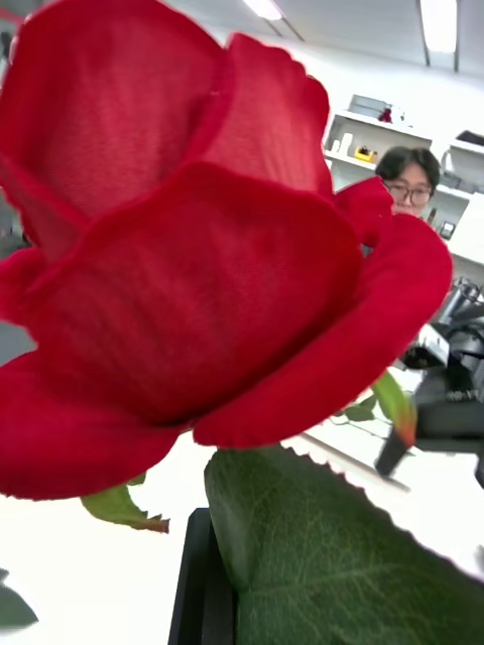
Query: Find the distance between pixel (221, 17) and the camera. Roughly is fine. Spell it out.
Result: Five hundred twenty-five centimetres
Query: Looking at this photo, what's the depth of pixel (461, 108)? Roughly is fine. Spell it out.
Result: Four hundred fifty-nine centimetres
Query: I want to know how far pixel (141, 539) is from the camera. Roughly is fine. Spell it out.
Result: Fifty-one centimetres
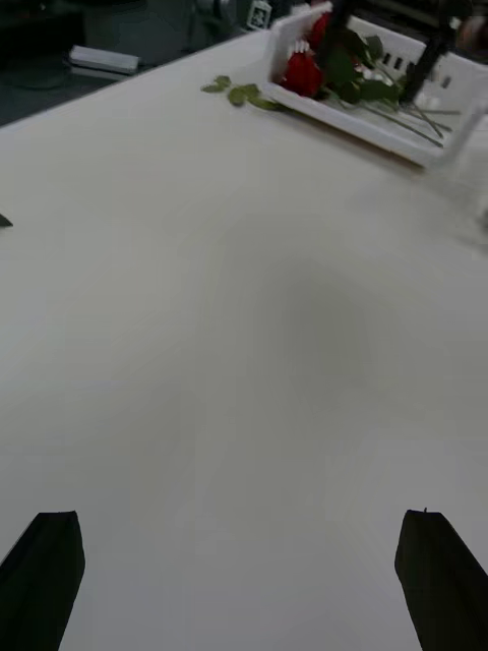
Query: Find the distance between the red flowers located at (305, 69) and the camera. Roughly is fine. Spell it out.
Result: Sixty-six centimetres
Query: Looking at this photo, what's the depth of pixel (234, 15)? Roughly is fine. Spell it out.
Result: One hundred eighty-eight centimetres
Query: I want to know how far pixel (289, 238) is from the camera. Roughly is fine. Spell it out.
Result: Forty-nine centimetres
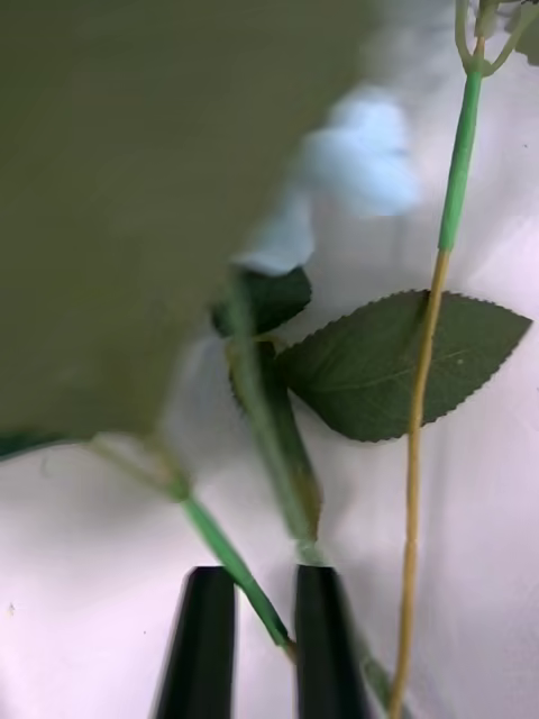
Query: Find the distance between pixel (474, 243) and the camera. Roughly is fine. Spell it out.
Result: Thirteen centimetres
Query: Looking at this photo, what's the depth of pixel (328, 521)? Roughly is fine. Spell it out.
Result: Thirteen centimetres
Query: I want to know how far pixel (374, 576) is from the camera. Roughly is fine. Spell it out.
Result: Twelve centimetres
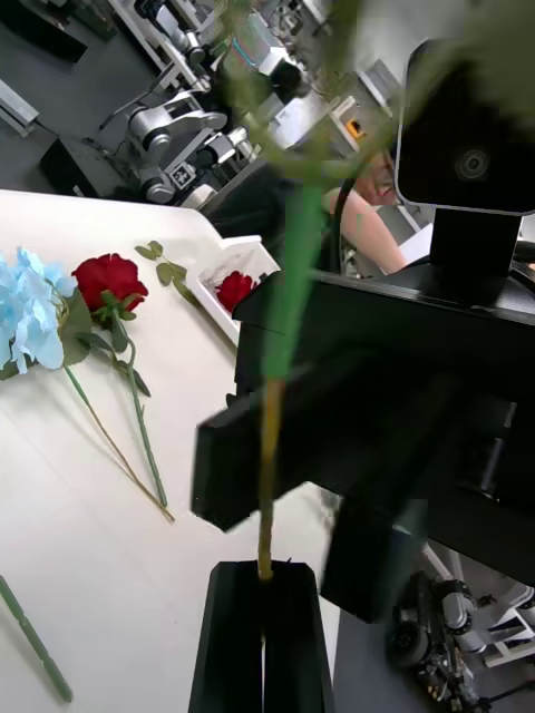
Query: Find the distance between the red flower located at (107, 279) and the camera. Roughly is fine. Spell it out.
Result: Fifty-two centimetres
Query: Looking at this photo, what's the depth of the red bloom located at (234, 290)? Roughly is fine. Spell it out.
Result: Eighty-one centimetres
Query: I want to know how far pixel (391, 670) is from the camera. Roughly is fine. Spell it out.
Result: One hundred ninety-three centimetres
